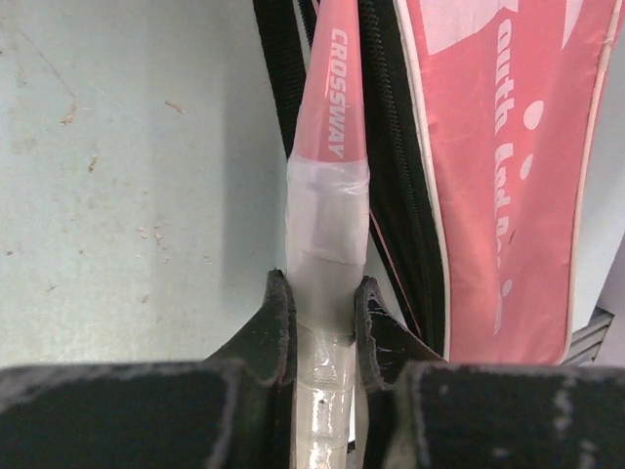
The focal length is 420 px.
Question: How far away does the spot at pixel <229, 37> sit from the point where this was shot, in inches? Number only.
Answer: 7

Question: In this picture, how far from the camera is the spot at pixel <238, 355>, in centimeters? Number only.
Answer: 8

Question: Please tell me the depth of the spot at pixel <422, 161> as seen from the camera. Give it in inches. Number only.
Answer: 6

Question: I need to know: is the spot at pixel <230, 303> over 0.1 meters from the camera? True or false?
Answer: True.

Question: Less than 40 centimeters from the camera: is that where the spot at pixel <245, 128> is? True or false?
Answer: True.

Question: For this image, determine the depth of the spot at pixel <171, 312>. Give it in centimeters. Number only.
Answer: 20

